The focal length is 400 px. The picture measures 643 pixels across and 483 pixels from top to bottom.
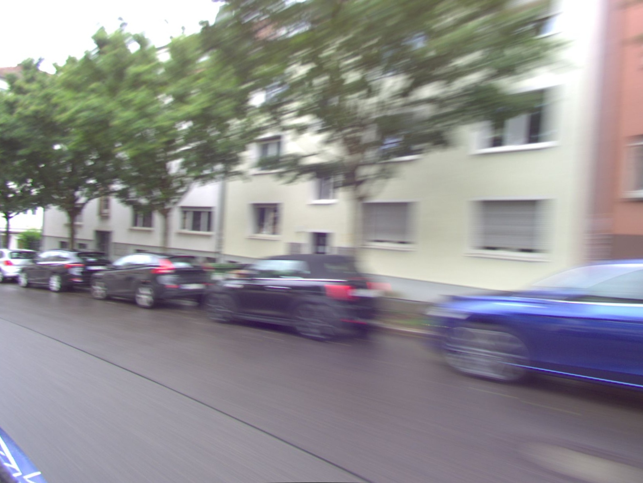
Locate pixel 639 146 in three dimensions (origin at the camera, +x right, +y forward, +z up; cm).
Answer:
(718, 909, 207)

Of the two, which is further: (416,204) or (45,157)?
(45,157)

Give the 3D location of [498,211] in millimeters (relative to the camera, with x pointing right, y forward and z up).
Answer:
(4897, 11100, 812)

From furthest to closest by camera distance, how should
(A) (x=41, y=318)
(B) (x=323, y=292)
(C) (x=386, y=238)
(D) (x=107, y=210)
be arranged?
(D) (x=107, y=210)
(C) (x=386, y=238)
(A) (x=41, y=318)
(B) (x=323, y=292)

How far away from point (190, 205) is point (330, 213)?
9.18 m

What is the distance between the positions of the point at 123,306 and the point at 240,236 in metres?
8.18

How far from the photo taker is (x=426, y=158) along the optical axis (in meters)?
12.3

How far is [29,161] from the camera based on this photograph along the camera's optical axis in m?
18.1

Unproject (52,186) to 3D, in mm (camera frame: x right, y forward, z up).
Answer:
(-14303, 21124, 2809)

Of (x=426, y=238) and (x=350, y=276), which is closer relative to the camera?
(x=350, y=276)

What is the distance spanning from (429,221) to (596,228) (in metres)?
4.20

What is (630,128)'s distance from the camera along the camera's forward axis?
29.9ft

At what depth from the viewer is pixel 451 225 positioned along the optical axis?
11737 millimetres

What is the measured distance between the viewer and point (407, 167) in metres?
12.8

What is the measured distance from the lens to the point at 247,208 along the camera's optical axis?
18.1 meters

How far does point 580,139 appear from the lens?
9.73m

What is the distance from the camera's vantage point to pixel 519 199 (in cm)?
1073

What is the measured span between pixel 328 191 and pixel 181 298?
7.16m

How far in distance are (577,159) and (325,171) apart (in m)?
6.32

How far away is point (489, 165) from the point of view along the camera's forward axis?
11.1 metres

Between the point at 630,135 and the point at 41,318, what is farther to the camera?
the point at 630,135

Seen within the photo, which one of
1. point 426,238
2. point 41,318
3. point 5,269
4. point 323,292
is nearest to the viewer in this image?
point 323,292

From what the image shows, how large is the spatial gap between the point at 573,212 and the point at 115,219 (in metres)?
23.0
